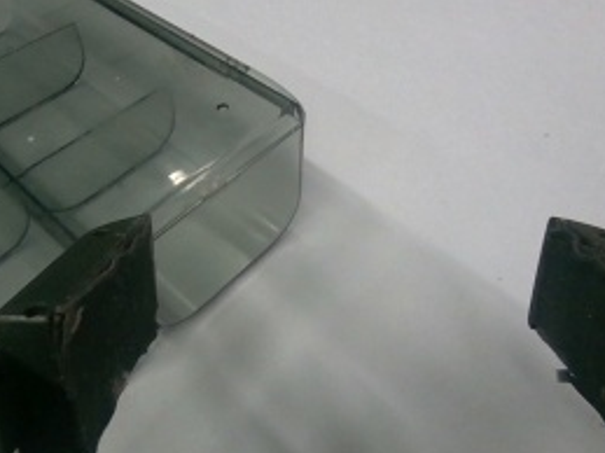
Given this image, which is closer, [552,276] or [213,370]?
[552,276]

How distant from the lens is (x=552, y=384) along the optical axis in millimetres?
140

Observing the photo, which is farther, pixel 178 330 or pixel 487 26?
pixel 487 26

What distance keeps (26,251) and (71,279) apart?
106mm

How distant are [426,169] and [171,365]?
112 mm

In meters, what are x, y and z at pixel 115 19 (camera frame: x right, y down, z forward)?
(-0.065, -0.072, 0.174)

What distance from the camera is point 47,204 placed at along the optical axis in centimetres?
17.3

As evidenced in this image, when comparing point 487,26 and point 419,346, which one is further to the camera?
point 487,26

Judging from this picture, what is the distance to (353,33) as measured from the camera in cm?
24.0

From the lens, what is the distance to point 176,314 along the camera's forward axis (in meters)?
0.15

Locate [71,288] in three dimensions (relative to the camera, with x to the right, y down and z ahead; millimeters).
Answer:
(-32, 9, 69)

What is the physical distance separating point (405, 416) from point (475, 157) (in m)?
0.10

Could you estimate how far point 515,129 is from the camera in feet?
0.66

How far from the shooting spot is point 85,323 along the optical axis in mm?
69

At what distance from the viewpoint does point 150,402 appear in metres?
0.14

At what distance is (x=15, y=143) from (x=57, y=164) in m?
0.02

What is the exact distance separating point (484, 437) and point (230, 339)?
73 millimetres

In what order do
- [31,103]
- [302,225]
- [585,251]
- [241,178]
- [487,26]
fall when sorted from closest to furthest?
[585,251]
[241,178]
[302,225]
[31,103]
[487,26]

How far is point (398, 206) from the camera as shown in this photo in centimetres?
17.7

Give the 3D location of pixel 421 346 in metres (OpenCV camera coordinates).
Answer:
(0.034, 0.034, 0.146)

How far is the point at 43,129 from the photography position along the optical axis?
19.6 centimetres

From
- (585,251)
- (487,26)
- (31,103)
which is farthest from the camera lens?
(487,26)

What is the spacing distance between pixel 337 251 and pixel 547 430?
7.7 centimetres
